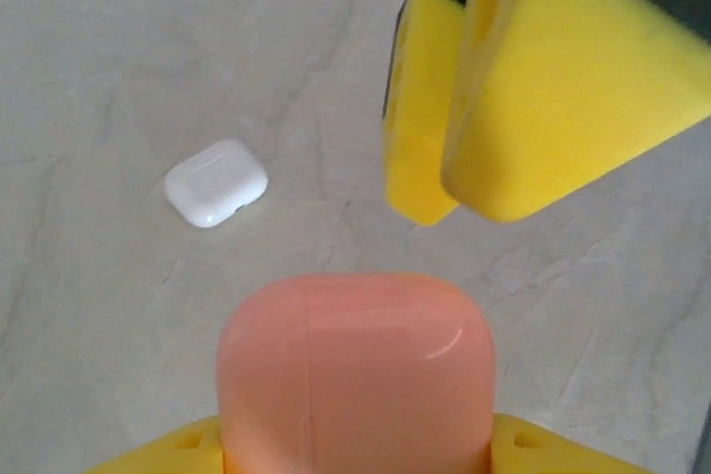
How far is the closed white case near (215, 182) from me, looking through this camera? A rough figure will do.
30 centimetres
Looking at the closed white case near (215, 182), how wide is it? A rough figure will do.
6 centimetres
